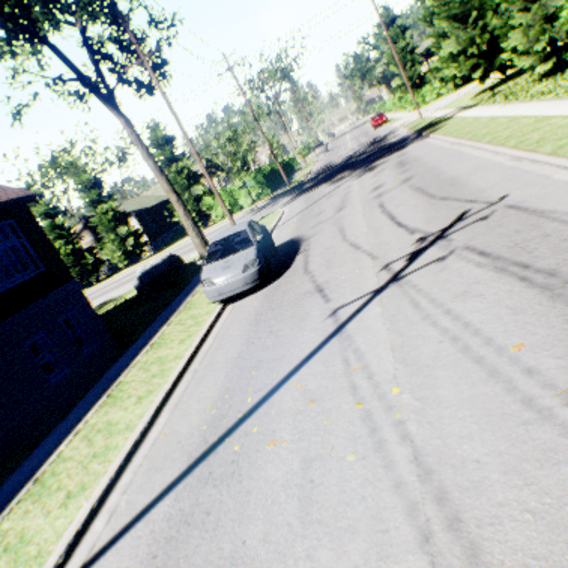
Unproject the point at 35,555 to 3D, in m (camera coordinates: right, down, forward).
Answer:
(-3.15, 3.43, 5.99)

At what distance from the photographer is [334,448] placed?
5.27 m

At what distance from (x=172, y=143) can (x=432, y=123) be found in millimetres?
22887

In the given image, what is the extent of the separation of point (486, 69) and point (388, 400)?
115 feet

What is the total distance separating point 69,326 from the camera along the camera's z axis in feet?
62.6

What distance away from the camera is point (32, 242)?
17.0m

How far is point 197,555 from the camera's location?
4751mm

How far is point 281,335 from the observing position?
928cm

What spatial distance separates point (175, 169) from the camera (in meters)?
42.0

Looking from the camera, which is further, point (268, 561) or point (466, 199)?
point (466, 199)

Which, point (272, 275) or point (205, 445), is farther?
point (272, 275)

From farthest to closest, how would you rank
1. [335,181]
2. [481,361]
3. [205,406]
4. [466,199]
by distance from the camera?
1. [335,181]
2. [466,199]
3. [205,406]
4. [481,361]

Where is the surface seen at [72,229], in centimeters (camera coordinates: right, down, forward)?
(-2153, -558, 4828)

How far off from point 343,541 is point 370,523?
0.27 m

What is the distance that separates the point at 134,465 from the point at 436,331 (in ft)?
16.0

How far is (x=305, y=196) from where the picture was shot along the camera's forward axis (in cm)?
2950

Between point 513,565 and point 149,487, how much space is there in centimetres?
470

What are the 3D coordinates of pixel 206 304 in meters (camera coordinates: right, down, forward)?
(-2.38, 0.62, 14.60)

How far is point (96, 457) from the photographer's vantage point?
7.89 meters

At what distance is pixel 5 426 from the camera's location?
43.0 ft

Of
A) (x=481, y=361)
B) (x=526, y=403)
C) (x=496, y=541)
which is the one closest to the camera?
(x=496, y=541)

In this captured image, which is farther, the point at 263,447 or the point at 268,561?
the point at 263,447

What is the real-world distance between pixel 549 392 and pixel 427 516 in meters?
1.66
